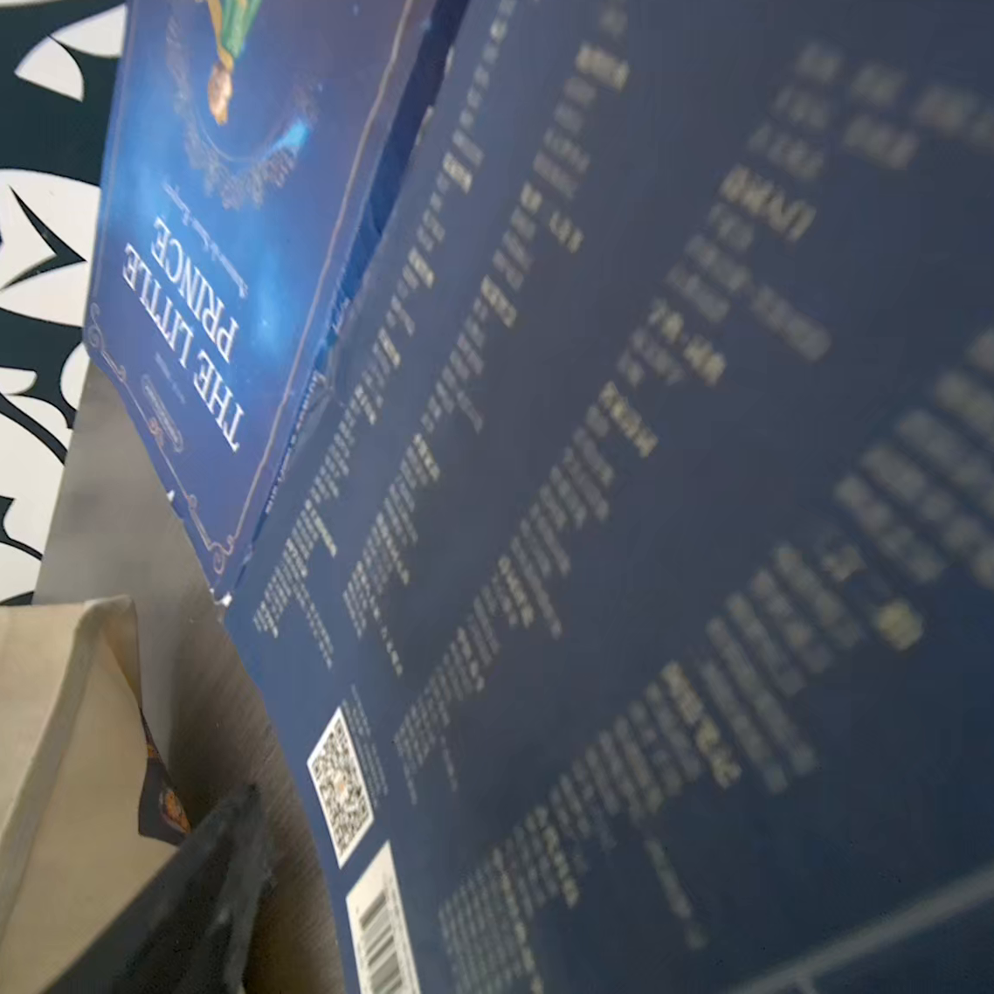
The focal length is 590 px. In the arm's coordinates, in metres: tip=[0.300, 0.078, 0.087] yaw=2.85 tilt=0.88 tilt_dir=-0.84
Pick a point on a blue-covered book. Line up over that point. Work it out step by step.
Blue-covered book: at (273, 38)
Where the gripper would land: (539, 779)
Error right in the picture ≈ -0.082 m
Error up in the picture ≈ 0.151 m
Picture right, in the arm's axes = (cos(yaw), sin(yaw)) = (cos(2.85), sin(2.85)) = (-0.958, 0.287)
Picture up, in the arm's axes = (-sin(yaw), cos(yaw)) = (-0.287, -0.958)
Move = error right · picture right + error up · picture up = -0.082 · (-0.958, 0.287) + 0.151 · (-0.287, -0.958) = (0.035, -0.168) m
Target = tip + move = (0.300, 0.078) + (0.035, -0.168) = (0.335, -0.090) m
Length of the move = √(0.035² + (-0.168)²) = 0.172 m
Lined up to begin with (within 0.02 m)? 0.172 ≥ 0.02, so no
